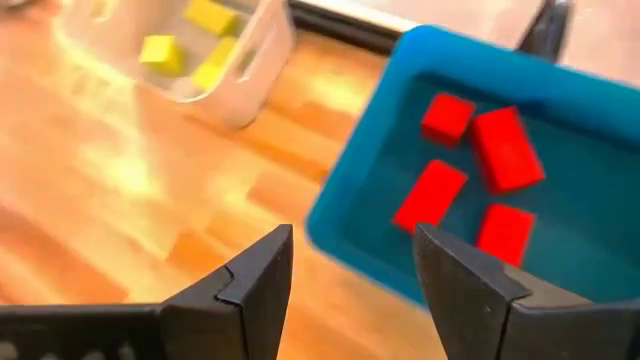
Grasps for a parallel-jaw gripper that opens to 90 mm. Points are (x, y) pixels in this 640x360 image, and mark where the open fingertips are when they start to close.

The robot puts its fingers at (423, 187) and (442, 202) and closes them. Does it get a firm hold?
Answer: No

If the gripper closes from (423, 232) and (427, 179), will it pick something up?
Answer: No

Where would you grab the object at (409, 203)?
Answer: [[401, 185], [456, 219]]

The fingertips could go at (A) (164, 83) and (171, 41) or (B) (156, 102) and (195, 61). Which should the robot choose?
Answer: A

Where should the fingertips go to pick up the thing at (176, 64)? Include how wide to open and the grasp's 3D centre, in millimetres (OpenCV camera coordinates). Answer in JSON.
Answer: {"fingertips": [[151, 82], [188, 41]], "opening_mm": 62, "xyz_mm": [-176, -134, 362]}

